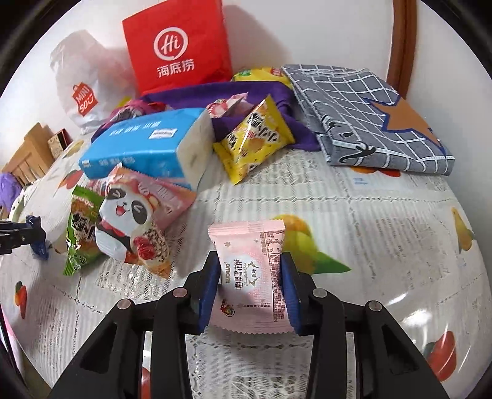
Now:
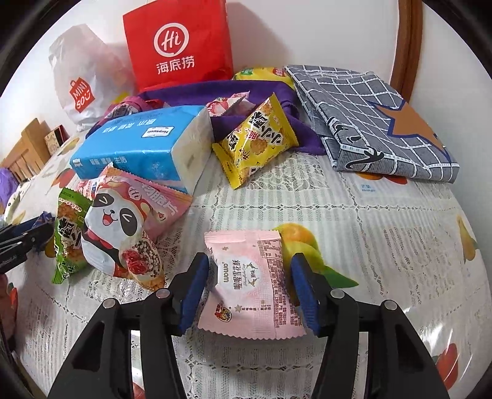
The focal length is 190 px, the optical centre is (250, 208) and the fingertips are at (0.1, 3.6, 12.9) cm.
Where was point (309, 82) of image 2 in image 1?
[305, 81]
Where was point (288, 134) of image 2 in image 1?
[284, 132]
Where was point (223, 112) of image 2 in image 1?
[222, 113]
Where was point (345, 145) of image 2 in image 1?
[337, 141]
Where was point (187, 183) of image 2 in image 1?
[191, 180]
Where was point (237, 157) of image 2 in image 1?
[236, 155]
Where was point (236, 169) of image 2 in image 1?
[236, 166]
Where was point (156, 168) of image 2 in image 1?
[163, 167]
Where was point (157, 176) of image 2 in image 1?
[163, 174]
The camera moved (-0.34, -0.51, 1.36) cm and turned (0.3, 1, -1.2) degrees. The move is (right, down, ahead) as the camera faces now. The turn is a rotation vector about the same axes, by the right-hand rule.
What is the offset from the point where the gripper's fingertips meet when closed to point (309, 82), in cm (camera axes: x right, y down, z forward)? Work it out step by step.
In image 1: (305, 81)
Lens distortion: too large to triangulate
Depth ≈ 23.4 cm
Right of the camera ≈ 9.2 cm
Down from the camera ≈ -19.5 cm
From the fingertips = (right, down, depth) - fingertips = (9.2, -19.5, 23.4) - (0.1, 3.6, 12.9) = (9.1, -23.1, 10.5) cm
Would the fingertips close on that exact spot? no
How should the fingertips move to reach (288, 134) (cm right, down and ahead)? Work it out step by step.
In image 1: (284, 132)
Lens distortion: small
Corrected for the turn = (284, 132) rotated by (-0.3, -1, 1.2) degrees = (282, 134)
Disparity in x = 282 - 288 = -6 px, too small to triangulate
Depth ≈ 18.6 cm
Right of the camera ≈ 4.0 cm
Down from the camera ≈ -7.8 cm
From the fingertips = (right, down, depth) - fingertips = (4.0, -7.8, 18.6) - (0.1, 3.6, 12.9) = (3.9, -11.4, 5.7) cm
Would the fingertips close on that exact spot? no
